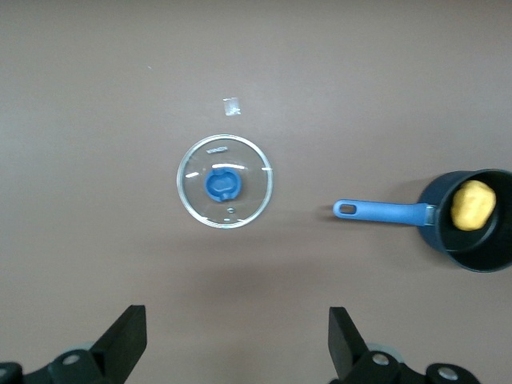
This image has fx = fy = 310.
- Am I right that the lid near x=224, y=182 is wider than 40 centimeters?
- No
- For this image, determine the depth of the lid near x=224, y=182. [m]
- It's roughly 0.545 meters from the lens.
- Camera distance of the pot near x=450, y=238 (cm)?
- I'd estimate 57.4 centimeters.
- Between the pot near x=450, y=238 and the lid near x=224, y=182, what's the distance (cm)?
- The distance is about 43.1 centimeters.
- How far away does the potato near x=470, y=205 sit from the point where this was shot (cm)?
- Close to 50.9 centimeters.
